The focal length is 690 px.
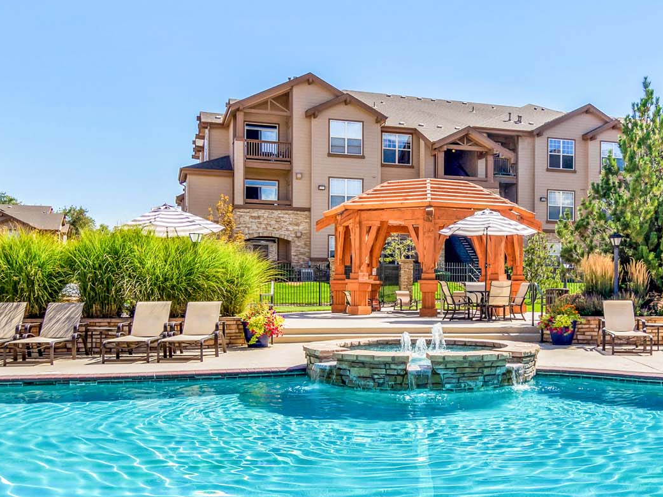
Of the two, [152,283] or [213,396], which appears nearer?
[213,396]

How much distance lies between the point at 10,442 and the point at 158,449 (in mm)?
1529

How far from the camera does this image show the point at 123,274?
1301cm

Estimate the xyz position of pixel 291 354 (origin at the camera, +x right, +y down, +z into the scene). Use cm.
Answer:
(-66, 181, 1171)

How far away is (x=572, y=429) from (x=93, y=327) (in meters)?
8.65

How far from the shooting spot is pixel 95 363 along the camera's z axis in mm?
11259

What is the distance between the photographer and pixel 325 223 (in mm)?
21260

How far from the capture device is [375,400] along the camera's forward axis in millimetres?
8546

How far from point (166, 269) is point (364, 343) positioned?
4.07 m

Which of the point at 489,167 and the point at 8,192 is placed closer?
the point at 489,167

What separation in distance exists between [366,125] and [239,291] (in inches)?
876

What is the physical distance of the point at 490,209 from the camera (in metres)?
17.6

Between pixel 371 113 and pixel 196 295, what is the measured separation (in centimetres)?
2255

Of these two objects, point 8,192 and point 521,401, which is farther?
point 8,192

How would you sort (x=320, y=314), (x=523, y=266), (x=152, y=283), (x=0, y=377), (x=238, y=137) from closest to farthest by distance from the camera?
(x=0, y=377) → (x=152, y=283) → (x=320, y=314) → (x=523, y=266) → (x=238, y=137)

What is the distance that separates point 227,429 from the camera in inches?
287

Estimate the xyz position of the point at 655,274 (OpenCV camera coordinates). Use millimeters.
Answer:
(6636, 522, 13377)

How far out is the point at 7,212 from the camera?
51772 mm

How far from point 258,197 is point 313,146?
12.8 feet

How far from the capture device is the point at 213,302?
39.9 feet

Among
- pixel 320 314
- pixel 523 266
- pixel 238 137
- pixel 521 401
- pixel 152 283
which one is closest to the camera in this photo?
pixel 521 401

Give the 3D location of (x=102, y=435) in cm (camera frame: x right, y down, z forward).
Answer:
(-228, 191, 720)

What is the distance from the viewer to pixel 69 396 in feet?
30.9
